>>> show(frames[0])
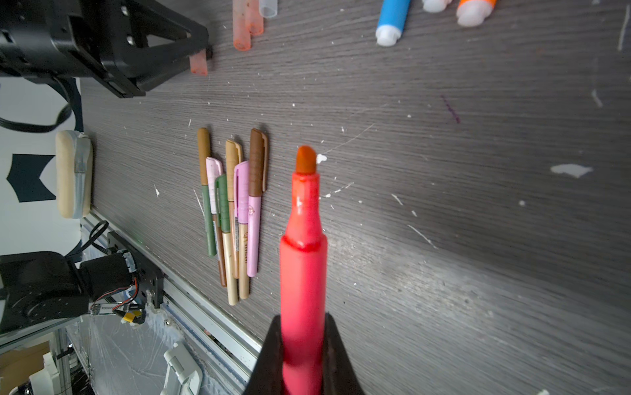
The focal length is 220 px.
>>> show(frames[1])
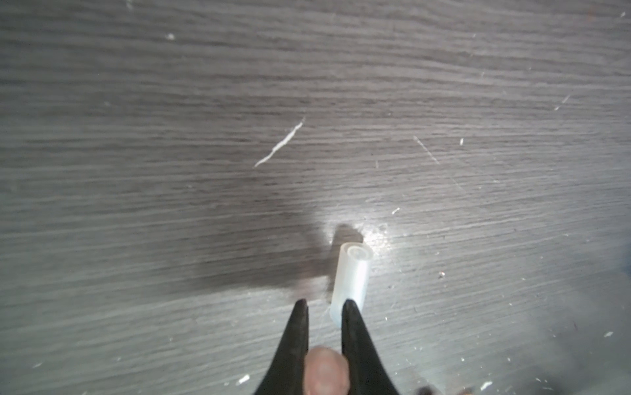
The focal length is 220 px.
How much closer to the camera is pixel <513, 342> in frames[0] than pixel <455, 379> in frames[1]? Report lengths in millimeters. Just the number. 40
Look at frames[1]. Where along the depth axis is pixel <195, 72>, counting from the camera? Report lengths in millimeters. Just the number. 71
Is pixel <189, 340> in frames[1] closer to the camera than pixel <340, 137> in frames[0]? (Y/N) Y
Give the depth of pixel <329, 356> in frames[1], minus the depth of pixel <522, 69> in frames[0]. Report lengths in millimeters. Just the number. -46
